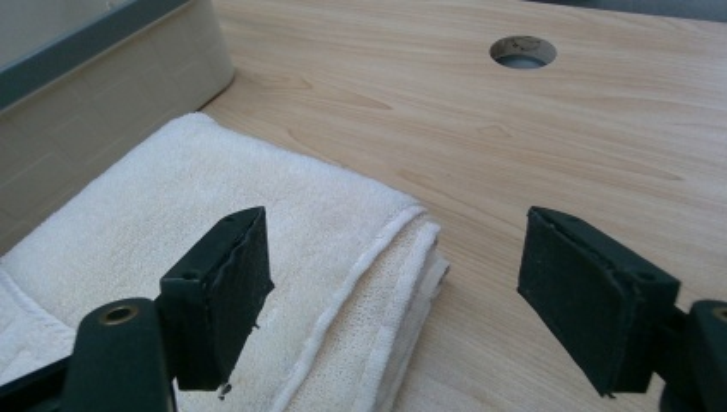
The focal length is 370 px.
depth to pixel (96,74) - 22 cm
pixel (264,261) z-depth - 9 cm
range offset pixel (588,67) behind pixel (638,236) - 9 cm
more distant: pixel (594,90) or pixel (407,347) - Pixel (594,90)
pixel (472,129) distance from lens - 24 cm
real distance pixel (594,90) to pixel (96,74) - 32 cm
